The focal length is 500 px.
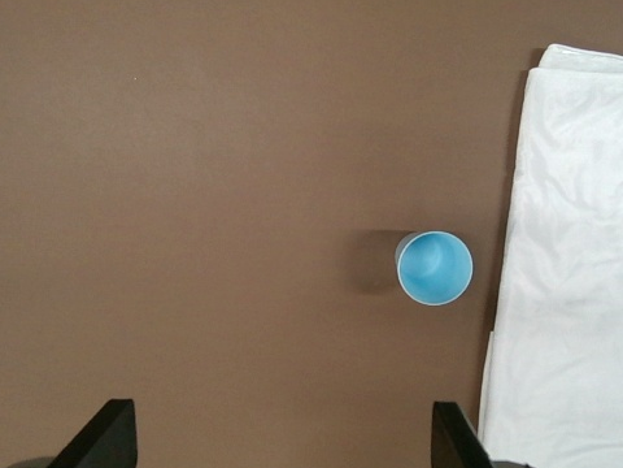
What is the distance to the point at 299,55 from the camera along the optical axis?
56.7 centimetres

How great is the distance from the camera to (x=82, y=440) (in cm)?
12.4

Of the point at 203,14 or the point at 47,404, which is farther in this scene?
the point at 47,404

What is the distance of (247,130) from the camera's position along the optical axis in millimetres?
578

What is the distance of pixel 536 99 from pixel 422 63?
135mm

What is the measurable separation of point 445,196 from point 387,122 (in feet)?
0.358

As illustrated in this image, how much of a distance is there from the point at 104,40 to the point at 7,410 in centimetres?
46.5

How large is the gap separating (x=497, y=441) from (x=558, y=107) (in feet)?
1.314

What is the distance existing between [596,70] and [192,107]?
1.499 feet

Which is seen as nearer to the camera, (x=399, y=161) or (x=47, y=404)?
(x=399, y=161)

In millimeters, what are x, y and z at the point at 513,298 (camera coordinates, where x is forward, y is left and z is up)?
(587, -238, -76)

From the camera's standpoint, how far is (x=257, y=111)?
1.888 ft

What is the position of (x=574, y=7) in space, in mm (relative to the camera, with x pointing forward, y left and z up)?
(557, -292, 252)

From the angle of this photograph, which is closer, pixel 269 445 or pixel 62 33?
pixel 62 33

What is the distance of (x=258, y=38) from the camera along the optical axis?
22.27 inches

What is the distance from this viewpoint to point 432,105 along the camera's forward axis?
57.2 centimetres

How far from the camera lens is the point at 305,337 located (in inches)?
23.91

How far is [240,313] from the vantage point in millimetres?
605

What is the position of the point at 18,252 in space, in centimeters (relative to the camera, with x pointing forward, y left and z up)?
(60.0, 35.0, -2.2)

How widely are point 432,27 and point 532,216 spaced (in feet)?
0.794

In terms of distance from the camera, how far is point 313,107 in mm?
574
